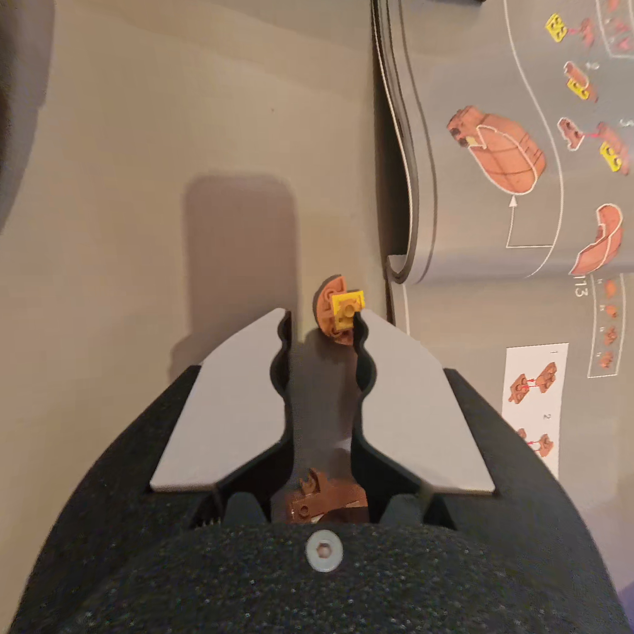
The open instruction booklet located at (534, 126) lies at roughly 0.126m from the camera.
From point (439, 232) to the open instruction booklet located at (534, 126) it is 0.061m.
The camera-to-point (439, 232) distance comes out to 0.117m.
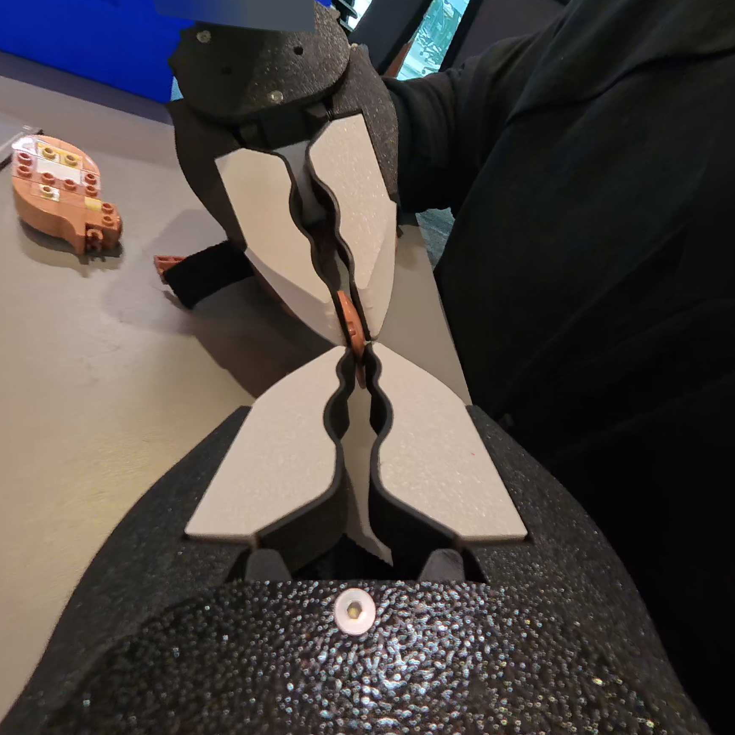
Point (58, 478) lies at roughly 0.119m from the camera.
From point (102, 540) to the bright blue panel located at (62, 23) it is 0.323m.
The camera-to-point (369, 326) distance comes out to 0.138m.
